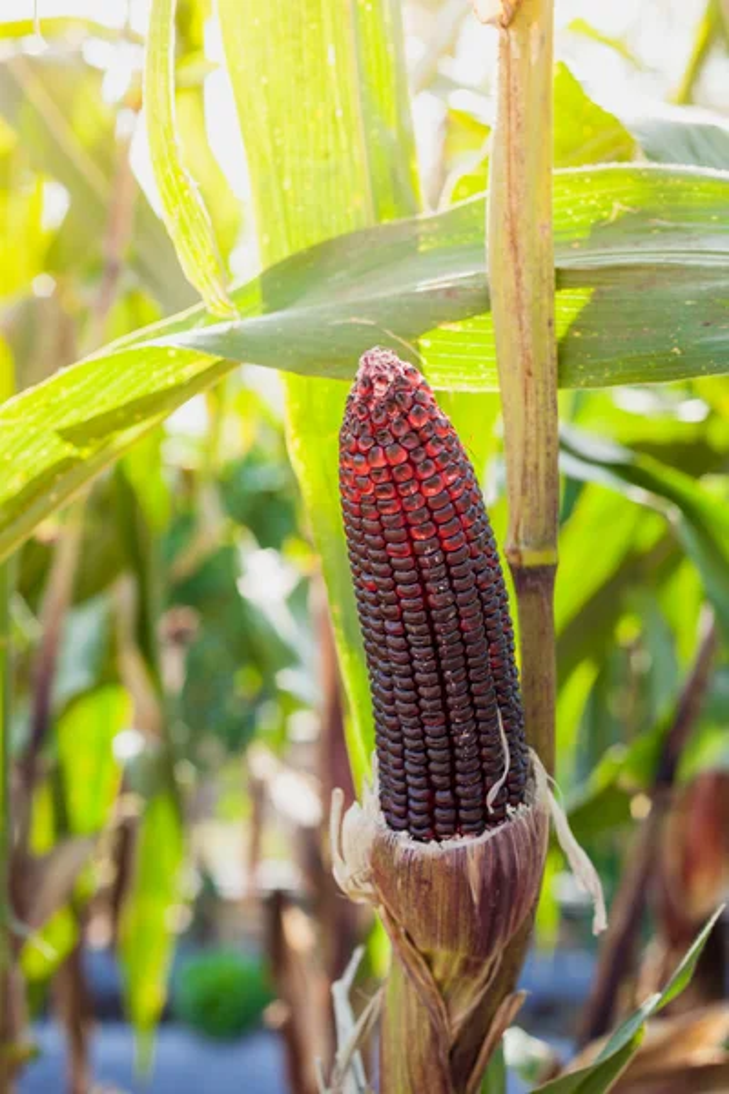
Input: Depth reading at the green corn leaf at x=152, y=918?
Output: 1382 mm
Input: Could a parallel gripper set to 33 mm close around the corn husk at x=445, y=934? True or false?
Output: False
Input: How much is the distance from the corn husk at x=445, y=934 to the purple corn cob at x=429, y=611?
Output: 105 mm
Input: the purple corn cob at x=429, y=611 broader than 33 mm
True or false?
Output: True
